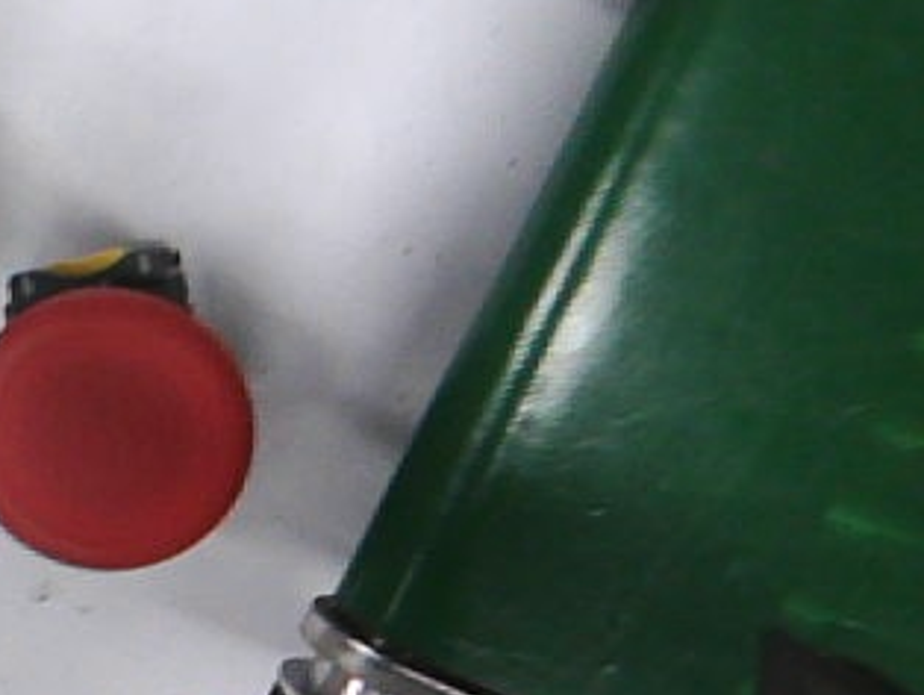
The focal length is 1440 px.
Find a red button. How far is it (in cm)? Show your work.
Position in the image: (107, 419)
Edge pixels: (107, 290), (107, 566)
Size in pixels = 566 − 290 = 276 px
True size ≈ 3.7 cm
Distance from the camera = focal length × true size / size in pixels = 1440 × 3.7 / 276 = 19.3 cm
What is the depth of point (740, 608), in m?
0.214
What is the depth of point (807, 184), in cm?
20.4
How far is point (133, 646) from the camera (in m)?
0.275
